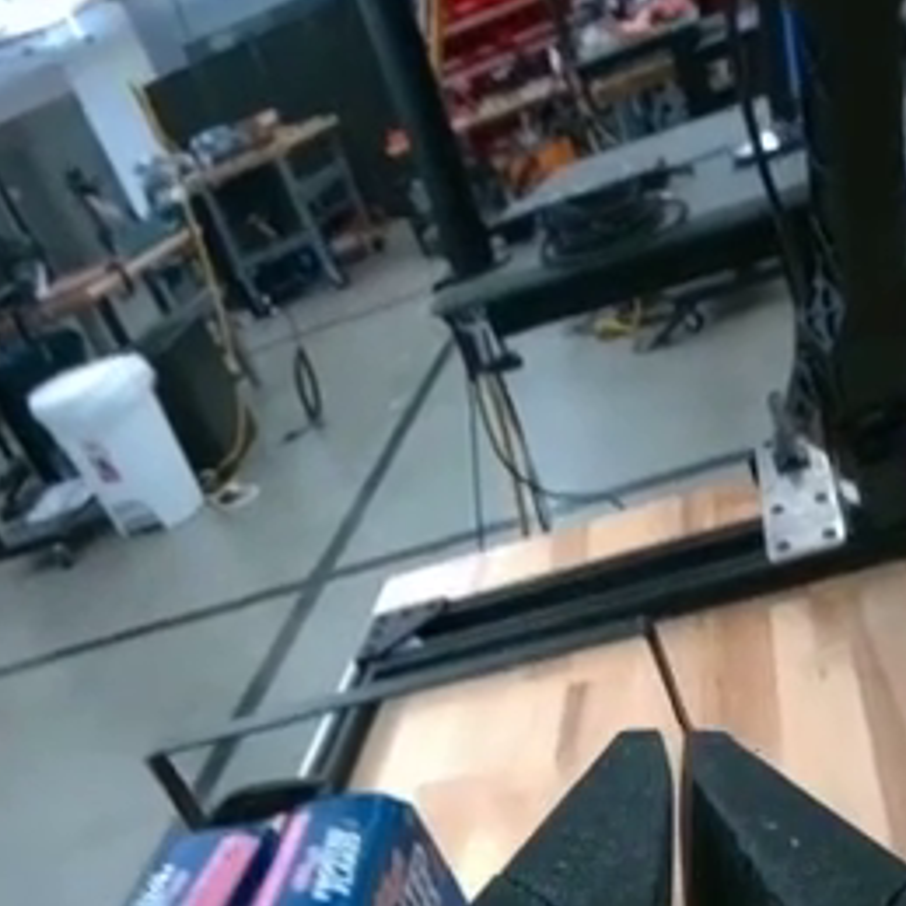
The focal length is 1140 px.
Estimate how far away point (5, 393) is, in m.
4.315
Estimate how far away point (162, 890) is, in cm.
36.6
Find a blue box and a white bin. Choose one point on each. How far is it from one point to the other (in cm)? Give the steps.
Blue box: at (362, 900), depth ≈ 33.4 cm
White bin: at (96, 411), depth ≈ 409.8 cm
Gap in the image plane ≈ 180.3 cm
Depth gap = 409.8 - 33.4 = 376.4 cm
Distance = sqrt(gap in the image plane^2 + depth gap^2) = sqrt(180.3^2 + 376.4^2) = 417.4 cm
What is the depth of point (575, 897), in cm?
7.1
